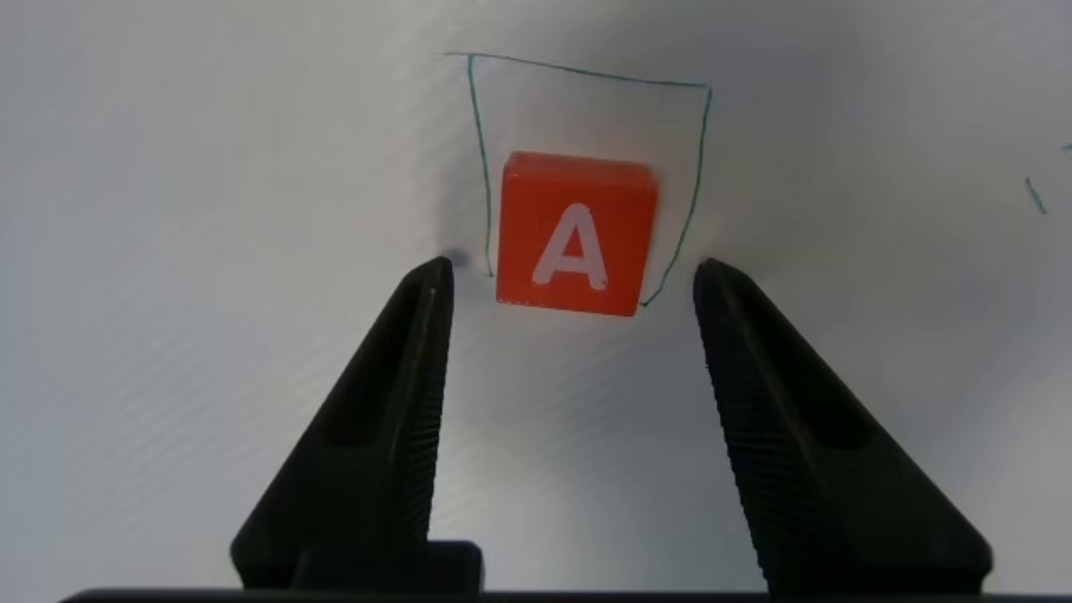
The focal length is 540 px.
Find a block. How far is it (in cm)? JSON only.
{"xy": [575, 233], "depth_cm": 10.5}
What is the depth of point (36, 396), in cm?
15.7
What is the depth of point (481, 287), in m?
0.129
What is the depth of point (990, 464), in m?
0.140
